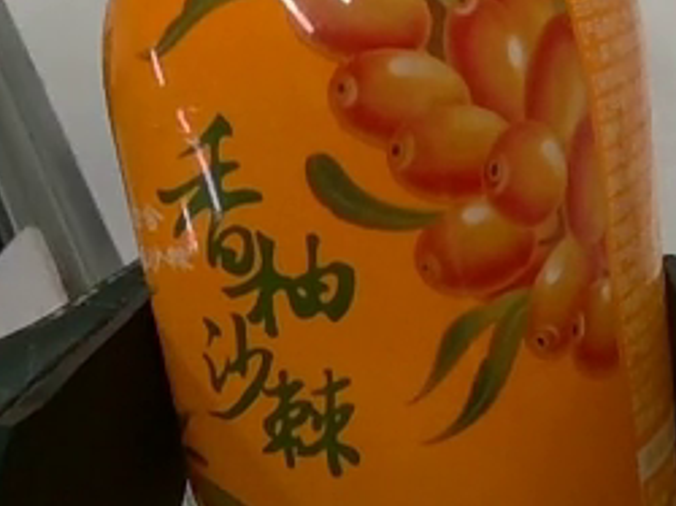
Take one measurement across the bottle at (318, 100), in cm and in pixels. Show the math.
True size ≈ 5.8 cm
Edges: (114, 124), (643, 62)
Apparent size = √((643 - 114)² + (124 - 62)²) = 533 px
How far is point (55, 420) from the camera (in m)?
0.093
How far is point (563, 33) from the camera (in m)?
0.108
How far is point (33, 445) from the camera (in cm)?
8.9
